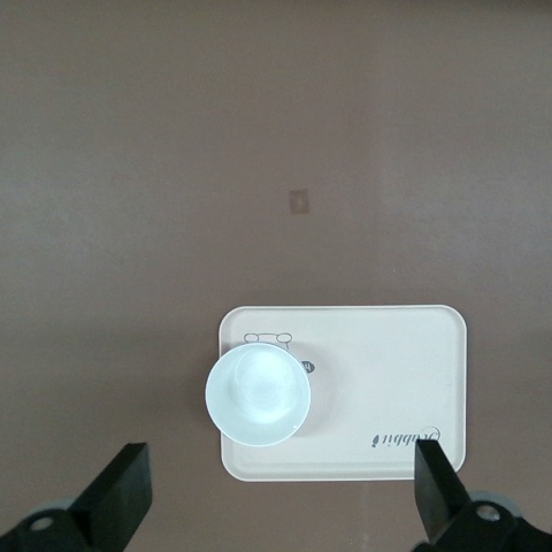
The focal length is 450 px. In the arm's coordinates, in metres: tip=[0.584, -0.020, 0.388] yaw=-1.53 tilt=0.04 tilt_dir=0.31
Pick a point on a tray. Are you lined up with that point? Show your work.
Tray: pixel (384, 367)
Where the gripper would land: (308, 315)
Error right in the picture ≈ 0.093 m
Error up in the picture ≈ -0.068 m
Picture right, in the arm's axes = (cos(yaw), sin(yaw)) = (cos(-1.53), sin(-1.53)) = (0.041, -0.999)
Picture up, in the arm's axes = (-sin(yaw), cos(yaw)) = (0.999, 0.041)
Move = error right · picture right + error up · picture up = 0.093 · (0.041, -0.999) + (-0.068) · (0.999, 0.041) = (-0.064, -0.096) m
Goal = tip + move = (0.584, -0.020) + (-0.064, -0.096) = (0.520, -0.116) m
Length of the move = √((-0.064)² + (-0.096)²) = 0.115 m
Lined up (within 0.02 m)? 0.115 ≥ 0.02, so no
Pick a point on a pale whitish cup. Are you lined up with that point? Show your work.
Pale whitish cup: pixel (257, 391)
Where the gripper would land: (308, 315)
Error right in the picture ≈ -0.065 m
Error up in the picture ≈ -0.090 m
Picture right, in the arm's axes = (cos(yaw), sin(yaw)) = (cos(-1.53), sin(-1.53)) = (0.041, -0.999)
Picture up, in the arm's axes = (-sin(yaw), cos(yaw)) = (0.999, 0.041)
Move = error right · picture right + error up · picture up = -0.065 · (0.041, -0.999) + (-0.090) · (0.999, 0.041) = (-0.093, 0.061) m
Goal = tip + move = (0.584, -0.020) + (-0.093, 0.061) = (0.491, 0.041) m
Length of the move = √((-0.093)² + 0.061²) = 0.111 m
Lined up (within 0.02 m)? 0.111 ≥ 0.02, so no
